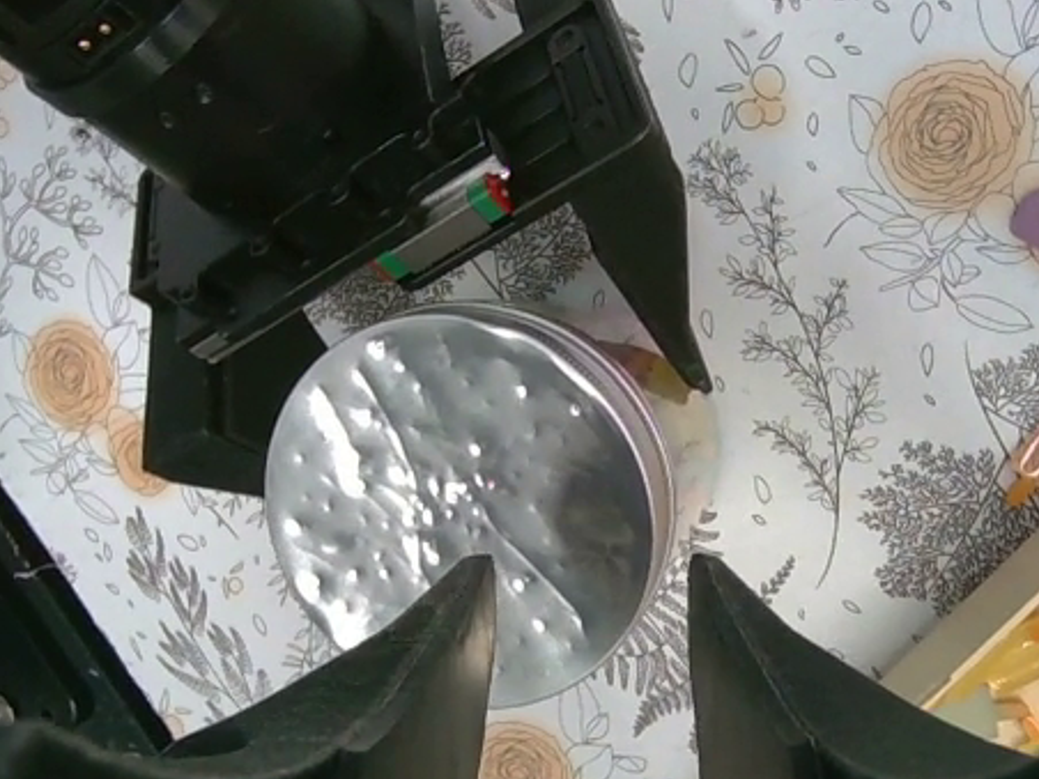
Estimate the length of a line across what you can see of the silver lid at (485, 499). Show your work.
Actual size: about 8.4 cm
Edge pixels: (279, 419), (660, 567)
Size in the image = sqrt((660 - 279)^2 + (567 - 419)^2) = 409 px
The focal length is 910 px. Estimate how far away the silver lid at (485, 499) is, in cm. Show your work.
Depth = focal length * actual size / size in the image = 910 * 8.4 / 409 = 18.7 cm
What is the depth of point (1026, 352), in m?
0.245
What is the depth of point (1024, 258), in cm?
24.1
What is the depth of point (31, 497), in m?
0.339
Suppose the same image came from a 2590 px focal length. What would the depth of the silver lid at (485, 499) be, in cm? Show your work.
Depth = focal length * actual size / size in the image = 2590 * 8.4 / 409 = 53.2 cm
